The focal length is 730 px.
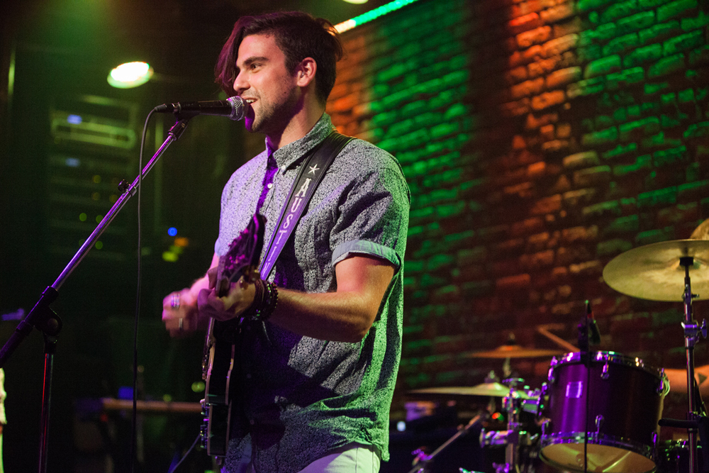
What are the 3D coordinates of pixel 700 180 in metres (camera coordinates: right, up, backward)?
(1.81, 0.29, -3.79)

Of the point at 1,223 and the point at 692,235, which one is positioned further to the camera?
the point at 1,223

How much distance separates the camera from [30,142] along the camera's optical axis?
5539 mm

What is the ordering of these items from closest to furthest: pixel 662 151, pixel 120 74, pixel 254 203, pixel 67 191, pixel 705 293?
pixel 254 203
pixel 705 293
pixel 662 151
pixel 120 74
pixel 67 191

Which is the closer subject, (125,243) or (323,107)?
(323,107)

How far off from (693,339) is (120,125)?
4674mm

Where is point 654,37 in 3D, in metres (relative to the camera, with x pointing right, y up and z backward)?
(1.66, 1.10, -4.01)

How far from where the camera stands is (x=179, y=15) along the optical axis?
5598mm

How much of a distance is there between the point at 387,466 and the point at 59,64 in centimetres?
393

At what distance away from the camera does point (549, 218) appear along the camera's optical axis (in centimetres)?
428

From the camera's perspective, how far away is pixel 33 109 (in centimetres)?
557

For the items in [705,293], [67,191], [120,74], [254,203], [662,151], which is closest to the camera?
[254,203]

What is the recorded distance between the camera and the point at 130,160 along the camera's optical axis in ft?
19.9

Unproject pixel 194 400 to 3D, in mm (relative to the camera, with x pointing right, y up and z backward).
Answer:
(-1225, -1255, -5559)

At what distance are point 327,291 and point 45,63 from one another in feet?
15.5

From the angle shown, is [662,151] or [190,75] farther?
[190,75]

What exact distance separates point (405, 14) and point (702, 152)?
2.29m

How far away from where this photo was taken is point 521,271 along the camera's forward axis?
4375mm

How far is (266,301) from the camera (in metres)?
1.50

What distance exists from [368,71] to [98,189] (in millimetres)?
2394

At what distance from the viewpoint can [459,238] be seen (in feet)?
15.3

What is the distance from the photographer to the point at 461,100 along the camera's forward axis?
4.77 m

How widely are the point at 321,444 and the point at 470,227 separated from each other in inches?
123
